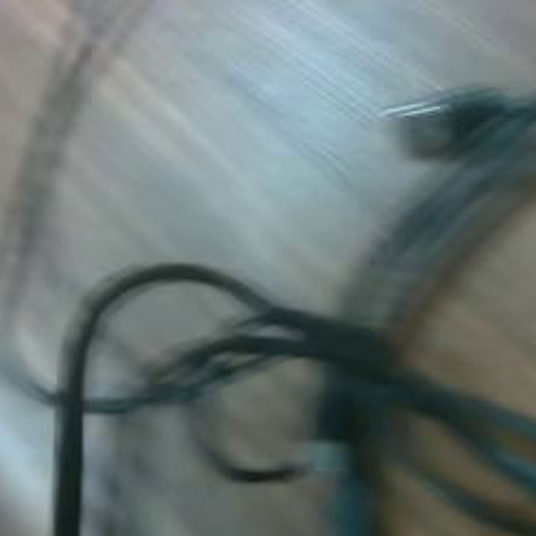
The estimate for the length of the small plug at pixel (445, 123) is 0.032 meters.
As far as I can tell, the small plug at pixel (445, 123) is 0.202 meters from the camera.
